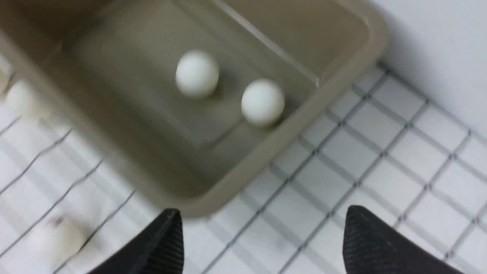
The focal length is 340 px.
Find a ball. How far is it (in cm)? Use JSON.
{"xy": [263, 98], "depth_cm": 30.1}
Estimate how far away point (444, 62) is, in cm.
30.4
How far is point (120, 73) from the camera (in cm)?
36.2
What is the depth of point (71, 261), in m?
0.301
